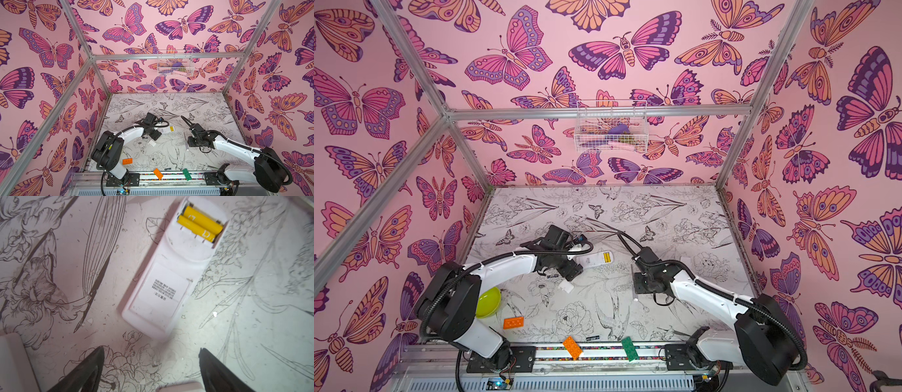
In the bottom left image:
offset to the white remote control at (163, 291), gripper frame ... Right by 1.4 cm; up by 3.7 cm; forward by 4.1 cm
